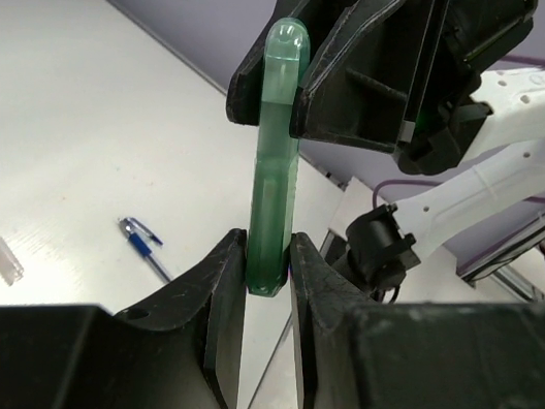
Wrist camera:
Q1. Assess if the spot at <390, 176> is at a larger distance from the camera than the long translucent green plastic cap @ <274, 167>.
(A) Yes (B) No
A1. A

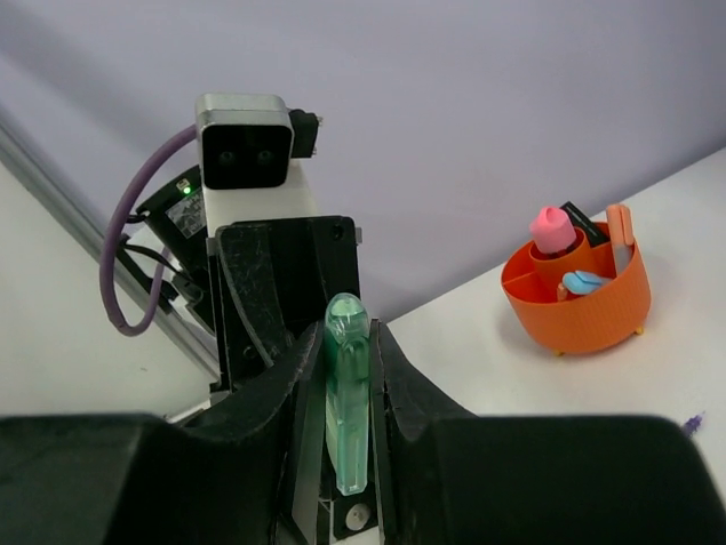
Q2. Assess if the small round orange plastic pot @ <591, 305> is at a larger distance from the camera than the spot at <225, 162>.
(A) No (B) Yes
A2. B

